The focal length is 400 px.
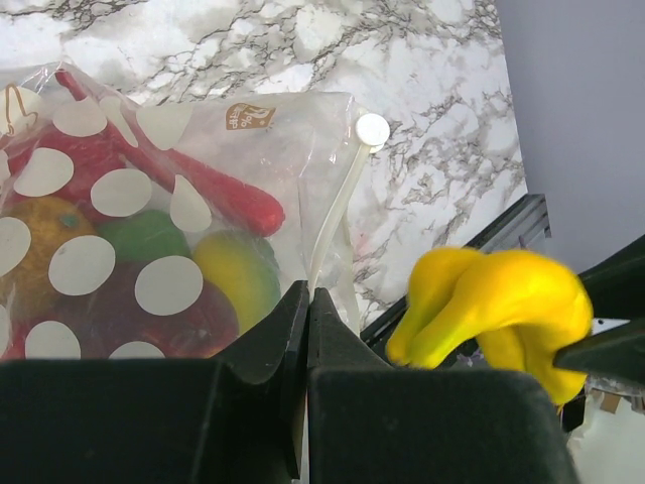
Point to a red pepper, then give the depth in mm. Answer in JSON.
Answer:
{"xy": [218, 192], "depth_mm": 207}

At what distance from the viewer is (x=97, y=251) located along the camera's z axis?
190 millimetres

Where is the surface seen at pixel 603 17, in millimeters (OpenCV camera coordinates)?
(399, -329, 562)

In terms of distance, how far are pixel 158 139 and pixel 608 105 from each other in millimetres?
673

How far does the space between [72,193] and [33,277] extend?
1.93 inches

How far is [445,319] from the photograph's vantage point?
0.532ft

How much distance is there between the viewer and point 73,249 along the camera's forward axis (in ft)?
0.62

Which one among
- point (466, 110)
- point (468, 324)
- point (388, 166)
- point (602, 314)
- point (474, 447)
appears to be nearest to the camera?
point (474, 447)

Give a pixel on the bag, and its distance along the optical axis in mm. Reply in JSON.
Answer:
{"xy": [203, 152], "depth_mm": 234}

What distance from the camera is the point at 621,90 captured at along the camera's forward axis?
23.10 inches

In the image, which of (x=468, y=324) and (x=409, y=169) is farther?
(x=409, y=169)

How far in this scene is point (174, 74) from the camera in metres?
0.32

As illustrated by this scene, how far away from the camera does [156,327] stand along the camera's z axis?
171 millimetres

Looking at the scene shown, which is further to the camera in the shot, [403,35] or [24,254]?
[403,35]

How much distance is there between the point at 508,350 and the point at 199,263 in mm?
179

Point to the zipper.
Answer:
(338, 203)

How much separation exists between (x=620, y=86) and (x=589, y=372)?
570 mm

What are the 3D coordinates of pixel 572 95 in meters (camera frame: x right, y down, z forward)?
(0.402, -0.246, 0.633)

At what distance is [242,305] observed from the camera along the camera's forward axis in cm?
17.5

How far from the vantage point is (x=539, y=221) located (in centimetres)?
76.2
